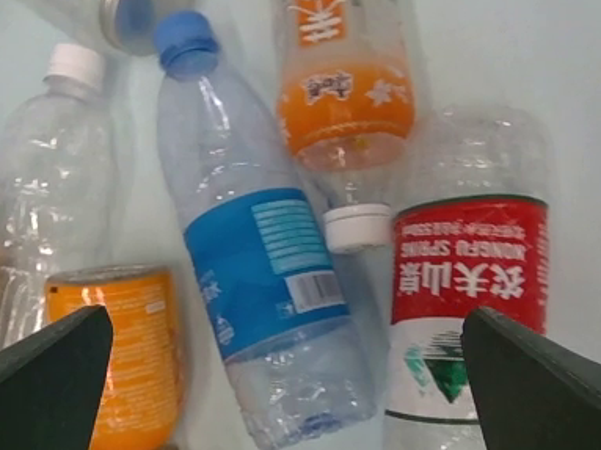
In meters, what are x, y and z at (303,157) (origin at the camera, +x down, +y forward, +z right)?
(-0.030, 0.276, 0.001)

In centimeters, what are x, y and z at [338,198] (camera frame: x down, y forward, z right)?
(-1.2, 27.5, 1.7)

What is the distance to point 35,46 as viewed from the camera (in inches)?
16.36

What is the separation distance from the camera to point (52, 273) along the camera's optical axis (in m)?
0.32

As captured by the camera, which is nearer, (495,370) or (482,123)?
(495,370)

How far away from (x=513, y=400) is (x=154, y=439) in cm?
21.9

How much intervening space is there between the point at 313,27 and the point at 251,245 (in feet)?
0.33

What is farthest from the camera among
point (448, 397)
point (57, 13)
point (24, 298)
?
point (57, 13)

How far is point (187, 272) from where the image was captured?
0.34 metres

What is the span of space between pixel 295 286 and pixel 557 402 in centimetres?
16.6

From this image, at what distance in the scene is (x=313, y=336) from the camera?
25.5cm

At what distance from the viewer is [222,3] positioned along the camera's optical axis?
0.37m

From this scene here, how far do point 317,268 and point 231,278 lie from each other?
0.04m

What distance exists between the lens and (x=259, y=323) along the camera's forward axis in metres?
0.25

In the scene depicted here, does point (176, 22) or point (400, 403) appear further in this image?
point (176, 22)

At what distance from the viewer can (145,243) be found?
35.3 centimetres

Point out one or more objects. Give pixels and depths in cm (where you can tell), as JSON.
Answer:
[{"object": "blue-labelled bottle", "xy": [259, 270], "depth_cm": 25.9}, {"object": "red-labelled bottle", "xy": [463, 309]}]

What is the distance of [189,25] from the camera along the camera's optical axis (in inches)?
12.66
